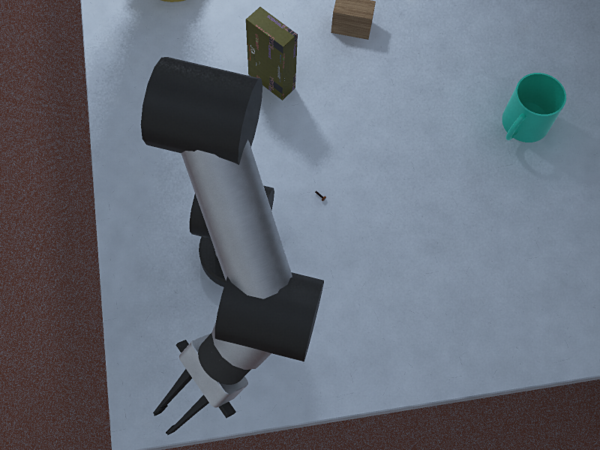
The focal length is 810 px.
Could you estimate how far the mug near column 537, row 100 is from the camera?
1.52m
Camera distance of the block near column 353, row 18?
1.53m
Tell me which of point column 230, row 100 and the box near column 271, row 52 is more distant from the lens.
The box near column 271, row 52
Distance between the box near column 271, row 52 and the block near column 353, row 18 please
0.21m
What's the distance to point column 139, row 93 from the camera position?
1.52m
